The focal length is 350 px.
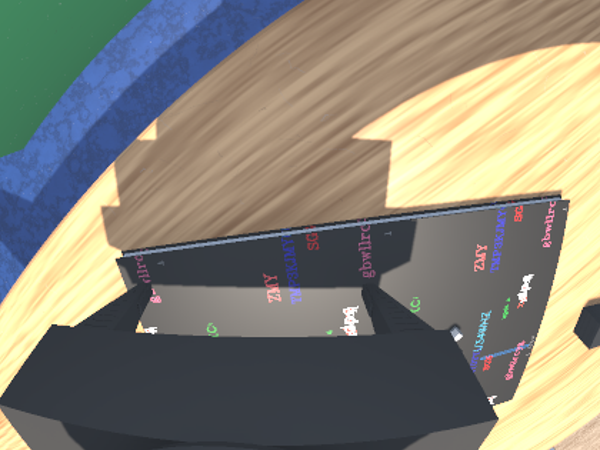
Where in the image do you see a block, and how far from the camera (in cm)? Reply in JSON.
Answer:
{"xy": [595, 326], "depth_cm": 18.9}

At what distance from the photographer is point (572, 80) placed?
0.467ft

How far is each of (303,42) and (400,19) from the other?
0.045 meters

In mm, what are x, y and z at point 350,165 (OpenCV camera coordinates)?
(23, -27, 158)

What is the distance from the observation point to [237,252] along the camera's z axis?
162 mm

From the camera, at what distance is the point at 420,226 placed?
161 mm

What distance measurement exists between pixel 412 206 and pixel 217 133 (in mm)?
98

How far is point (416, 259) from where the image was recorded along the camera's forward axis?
0.552 feet

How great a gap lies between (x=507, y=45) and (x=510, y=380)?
0.740ft

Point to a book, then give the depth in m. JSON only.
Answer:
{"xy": [405, 253], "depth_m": 0.167}

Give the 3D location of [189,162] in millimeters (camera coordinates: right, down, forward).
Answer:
(-50, -29, 153)

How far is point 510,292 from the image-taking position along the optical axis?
0.593 ft

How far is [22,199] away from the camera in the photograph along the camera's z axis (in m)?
0.806

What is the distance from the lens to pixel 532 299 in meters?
0.184

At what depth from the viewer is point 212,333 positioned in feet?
0.591
